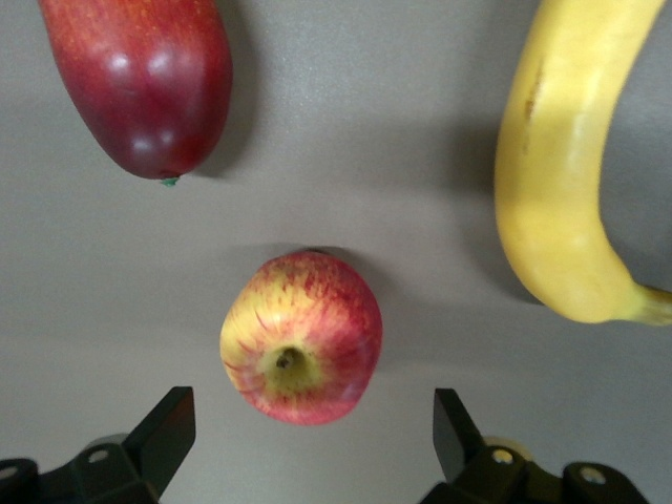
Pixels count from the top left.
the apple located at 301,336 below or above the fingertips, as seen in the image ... above
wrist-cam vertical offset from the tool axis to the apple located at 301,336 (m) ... 0.030 up
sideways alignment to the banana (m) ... 0.095 to the right
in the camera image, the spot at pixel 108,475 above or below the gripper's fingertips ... below
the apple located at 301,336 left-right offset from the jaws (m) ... 0.005 to the left
